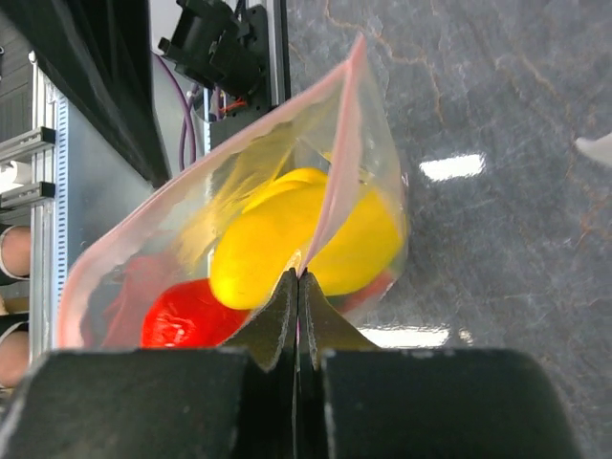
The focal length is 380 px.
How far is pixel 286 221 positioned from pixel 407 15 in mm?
359

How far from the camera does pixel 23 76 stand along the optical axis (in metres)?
0.796

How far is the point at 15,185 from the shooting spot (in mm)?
757

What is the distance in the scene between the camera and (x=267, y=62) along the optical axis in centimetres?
49.8

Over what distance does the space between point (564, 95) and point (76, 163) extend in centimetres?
76.0

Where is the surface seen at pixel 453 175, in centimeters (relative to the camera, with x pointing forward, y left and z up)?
(39.3, -15.8, 5.8)

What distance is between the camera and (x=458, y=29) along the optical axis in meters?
0.400

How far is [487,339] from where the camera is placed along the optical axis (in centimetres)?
37.0

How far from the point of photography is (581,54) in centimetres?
34.9

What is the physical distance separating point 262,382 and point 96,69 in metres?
0.112

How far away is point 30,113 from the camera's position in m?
0.774

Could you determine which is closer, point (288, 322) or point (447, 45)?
point (288, 322)

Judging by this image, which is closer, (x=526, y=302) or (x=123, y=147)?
(x=123, y=147)

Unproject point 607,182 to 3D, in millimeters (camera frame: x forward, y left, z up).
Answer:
(334, -274, 43)

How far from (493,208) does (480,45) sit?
0.570 feet

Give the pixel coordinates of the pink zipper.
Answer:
(335, 153)

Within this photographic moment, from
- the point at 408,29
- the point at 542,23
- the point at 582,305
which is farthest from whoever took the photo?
the point at 408,29

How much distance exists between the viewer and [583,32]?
0.349m
